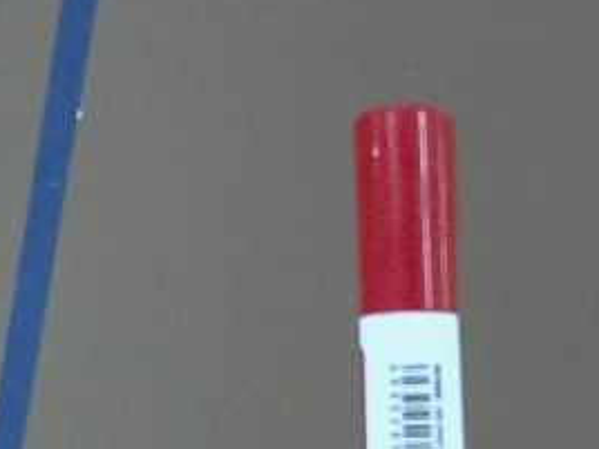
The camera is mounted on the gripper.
Relative to the camera, the surface at (291, 86) sits at a depth of 32 centimeters.
The image puts the surface at (226, 144) at a depth of 32 centimeters.
The range from the camera to the surface at (34, 416) is 32 centimeters.
From the lens, the surface at (436, 150) is about 15 centimeters away.
The distance separating the surface at (291, 86) and the surface at (436, 150) is roughly 17 centimeters.
The distance between the camera and the surface at (537, 177) comes out to 32 centimeters.
The vector from the surface at (226, 144) to the surface at (421, 186) has a length of 18 centimeters.
In this image, the depth of the surface at (421, 186) is roughly 15 centimeters.
